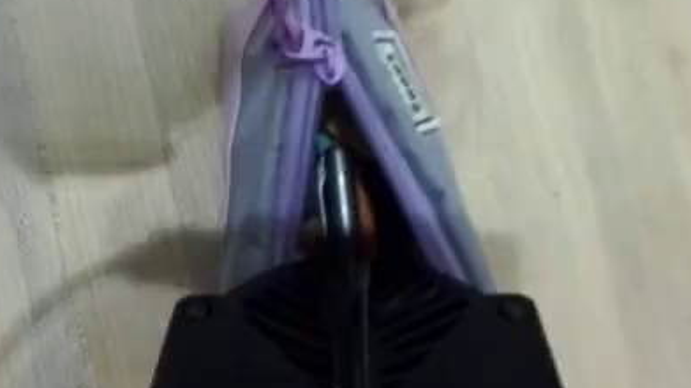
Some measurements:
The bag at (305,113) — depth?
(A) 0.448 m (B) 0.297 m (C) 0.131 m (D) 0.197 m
(D) 0.197 m
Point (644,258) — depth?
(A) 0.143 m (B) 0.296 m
(B) 0.296 m
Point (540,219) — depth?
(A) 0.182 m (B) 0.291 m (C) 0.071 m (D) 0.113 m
(B) 0.291 m
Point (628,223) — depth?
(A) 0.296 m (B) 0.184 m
(A) 0.296 m
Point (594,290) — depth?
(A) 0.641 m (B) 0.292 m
(B) 0.292 m
